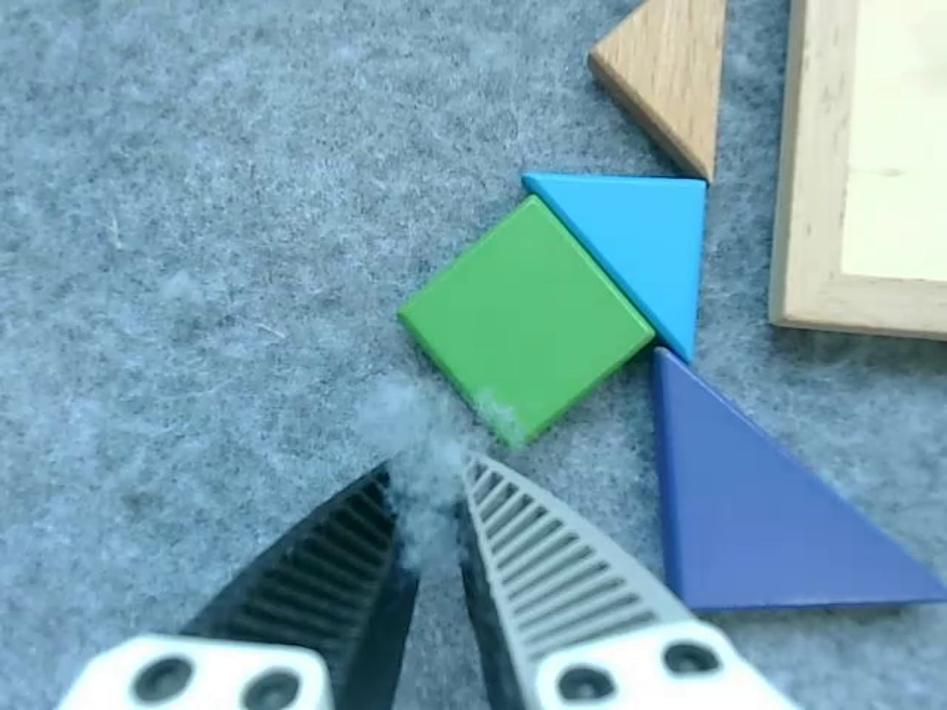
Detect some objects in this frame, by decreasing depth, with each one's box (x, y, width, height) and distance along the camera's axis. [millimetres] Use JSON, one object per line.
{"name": "brown wooden triangle block", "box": [589, 0, 138, 182], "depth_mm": 122}
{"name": "green square block", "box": [400, 197, 254, 247], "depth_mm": 121}
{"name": "dark blue triangle block", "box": [522, 173, 184, 188], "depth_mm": 121}
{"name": "dark blue triangle block", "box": [654, 348, 293, 263], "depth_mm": 115}

